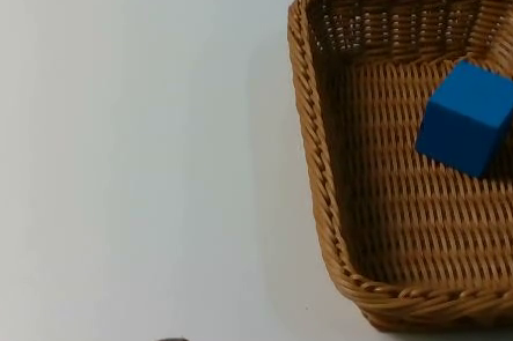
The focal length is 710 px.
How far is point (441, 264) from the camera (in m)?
0.46
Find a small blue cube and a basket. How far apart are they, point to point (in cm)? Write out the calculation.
Small blue cube: pixel (470, 110), depth ≈ 47.5 cm
Basket: pixel (432, 246), depth ≈ 47.1 cm
Offset in the image plane ≈ 9.4 cm
Depth offset = 47.5 - 47.1 = 0.4 cm
Total distance = √(offset in the image plane² + depth offset²) = √(9.4² + 0.4²) = 9.4 cm
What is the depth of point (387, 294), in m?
0.39
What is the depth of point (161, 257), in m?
0.48
